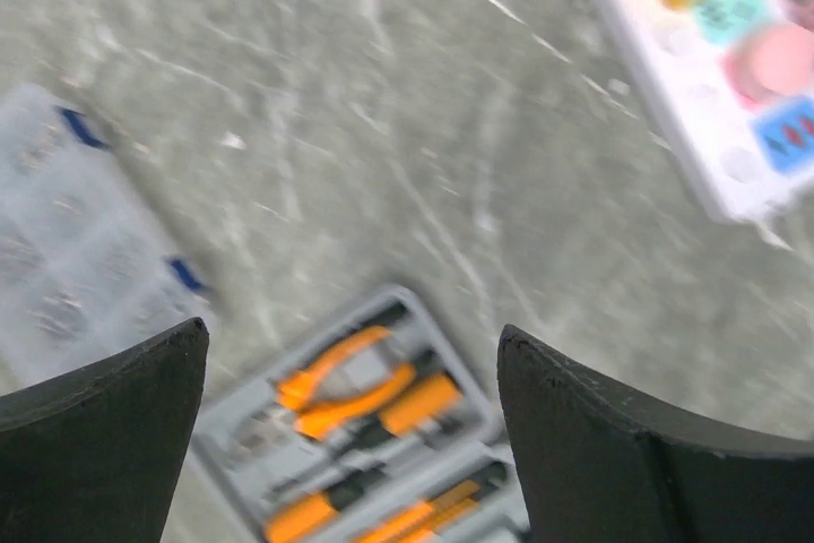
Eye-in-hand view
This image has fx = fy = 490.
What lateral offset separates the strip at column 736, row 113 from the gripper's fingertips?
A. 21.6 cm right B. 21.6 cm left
A
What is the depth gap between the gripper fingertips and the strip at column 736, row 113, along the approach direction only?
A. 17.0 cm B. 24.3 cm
A
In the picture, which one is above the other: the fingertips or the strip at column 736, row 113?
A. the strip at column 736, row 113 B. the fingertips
A
